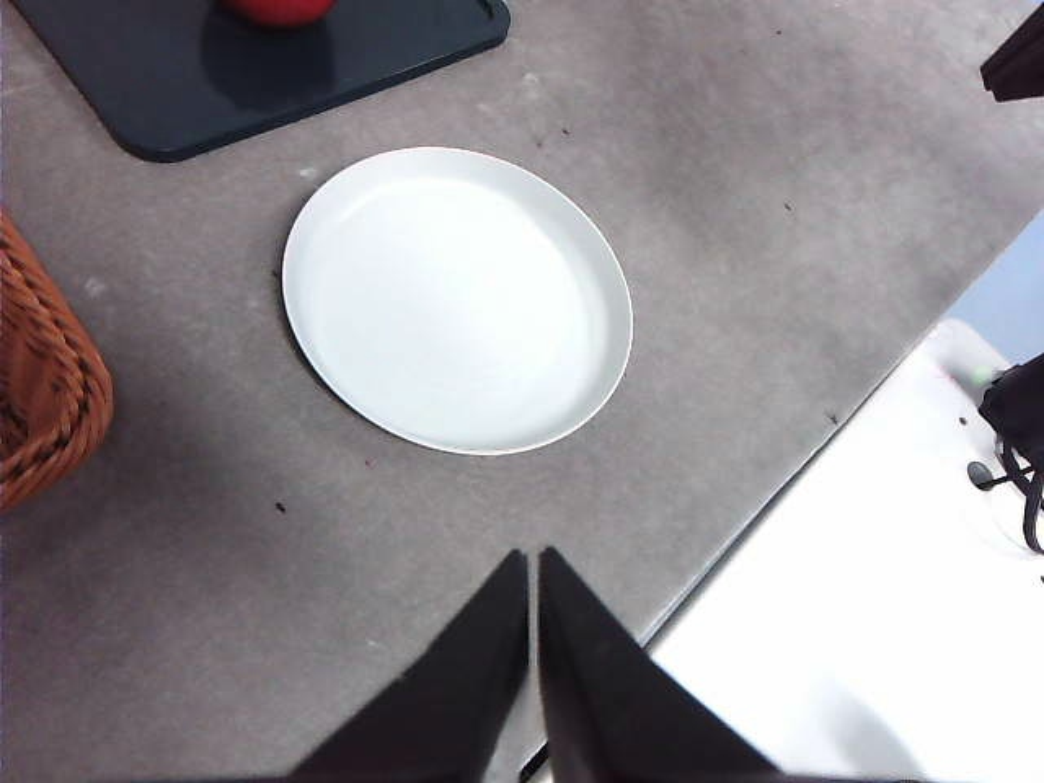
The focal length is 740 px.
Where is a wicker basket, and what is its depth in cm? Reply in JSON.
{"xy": [56, 384], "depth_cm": 26.7}
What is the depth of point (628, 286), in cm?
44.5
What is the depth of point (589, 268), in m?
0.43
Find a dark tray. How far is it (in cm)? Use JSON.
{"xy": [183, 80], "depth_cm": 39.8}
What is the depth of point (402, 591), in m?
0.33
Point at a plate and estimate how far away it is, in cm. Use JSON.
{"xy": [459, 300], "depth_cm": 39.8}
